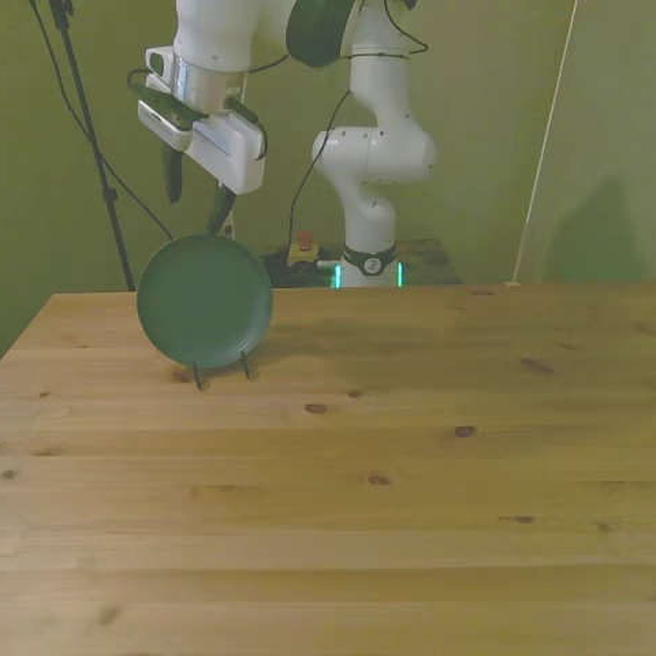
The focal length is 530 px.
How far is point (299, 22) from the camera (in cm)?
57.8
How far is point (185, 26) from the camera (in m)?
0.552
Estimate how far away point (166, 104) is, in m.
0.667
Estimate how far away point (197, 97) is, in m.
0.592
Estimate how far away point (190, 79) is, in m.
0.581
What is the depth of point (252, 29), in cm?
56.4
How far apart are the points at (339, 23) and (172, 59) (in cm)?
18.6
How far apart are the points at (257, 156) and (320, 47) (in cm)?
13.6
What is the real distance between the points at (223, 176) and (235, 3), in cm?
18.3
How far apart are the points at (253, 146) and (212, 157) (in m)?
0.066
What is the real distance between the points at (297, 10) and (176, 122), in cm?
19.5
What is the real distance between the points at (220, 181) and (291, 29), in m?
0.187
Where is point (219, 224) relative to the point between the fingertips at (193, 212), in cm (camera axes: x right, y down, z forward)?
3.9, 2.1, -2.1
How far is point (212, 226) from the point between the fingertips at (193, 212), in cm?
5.0
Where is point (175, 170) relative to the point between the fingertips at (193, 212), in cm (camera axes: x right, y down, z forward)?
-2.1, -5.4, -2.0
